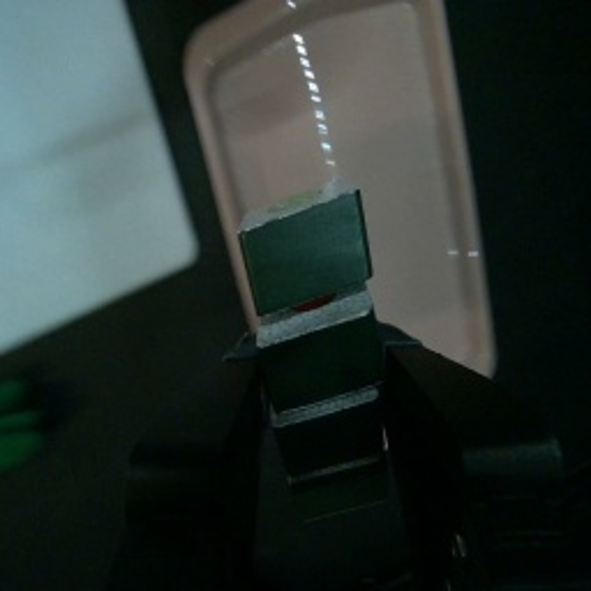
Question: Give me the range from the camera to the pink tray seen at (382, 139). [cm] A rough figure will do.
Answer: The pink tray seen at (382, 139) is at a depth of 22cm.

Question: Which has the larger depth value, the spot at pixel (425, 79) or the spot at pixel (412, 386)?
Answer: In this photo, of the spot at pixel (425, 79) and the spot at pixel (412, 386), the more distant one is the spot at pixel (425, 79).

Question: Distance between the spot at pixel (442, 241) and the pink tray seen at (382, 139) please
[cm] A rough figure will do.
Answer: The spot at pixel (442, 241) and the pink tray seen at (382, 139) sit about 7cm from each other.

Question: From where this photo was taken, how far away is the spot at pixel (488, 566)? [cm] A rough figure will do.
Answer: The spot at pixel (488, 566) sits 6cm from the camera.

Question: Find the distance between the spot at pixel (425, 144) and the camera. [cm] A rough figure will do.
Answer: Looking through the camera, the spot at pixel (425, 144) is about 23cm away.

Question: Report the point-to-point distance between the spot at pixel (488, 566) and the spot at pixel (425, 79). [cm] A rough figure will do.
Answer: Measured point to point, the spot at pixel (488, 566) and the spot at pixel (425, 79) are 21cm apart.

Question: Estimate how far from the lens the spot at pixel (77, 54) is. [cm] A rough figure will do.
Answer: In this image, the depth of the spot at pixel (77, 54) is roughly 19cm.

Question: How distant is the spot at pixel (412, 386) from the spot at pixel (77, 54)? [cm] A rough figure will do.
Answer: In the real scene, the spot at pixel (77, 54) and the spot at pixel (412, 386) are separated by 21cm, point to point.

